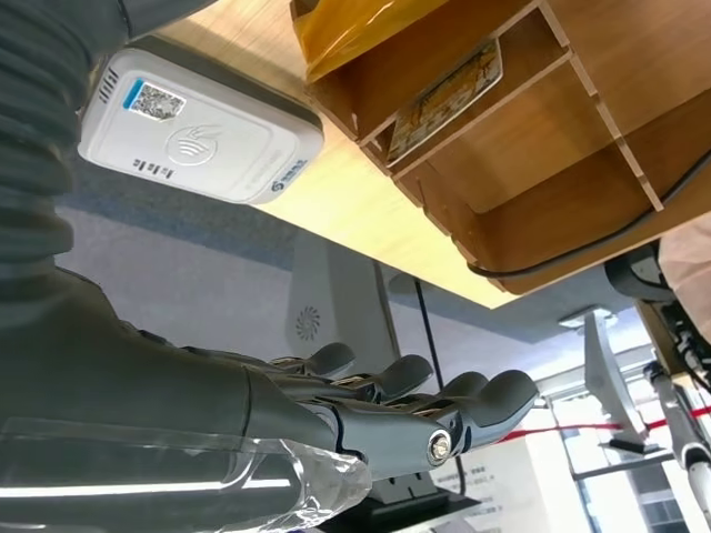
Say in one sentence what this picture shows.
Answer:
A dark grey robot hand reaches out near a wooden surface that has a white card reader and a wooden organizer with compartments on it.
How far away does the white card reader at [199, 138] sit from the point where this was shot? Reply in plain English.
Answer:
28.8 centimetres, roughly.
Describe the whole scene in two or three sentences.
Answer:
The view is tilted, with a dark grey robot hand and forearm on the left and clear plastic at the bottom. A white device with a QR code and a contactless symbol sits on a light wooden surface, next to a brown wooden organizer with a black cable running across it. In the background are a grey floor, bright windows and some other equipment.
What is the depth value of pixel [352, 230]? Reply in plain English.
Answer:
I'd estimate 46.2 centimetres.
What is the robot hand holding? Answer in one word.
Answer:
Nothing
